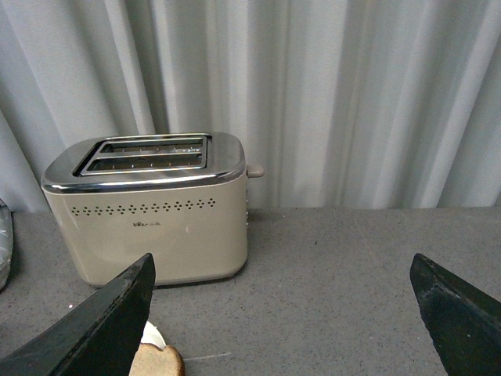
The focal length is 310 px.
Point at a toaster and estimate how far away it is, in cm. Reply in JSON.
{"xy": [160, 195], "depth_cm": 36.1}
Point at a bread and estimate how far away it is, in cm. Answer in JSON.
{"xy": [152, 360], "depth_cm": 32.8}
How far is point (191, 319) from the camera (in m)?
0.405
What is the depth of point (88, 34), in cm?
48.7
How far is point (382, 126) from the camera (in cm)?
56.4
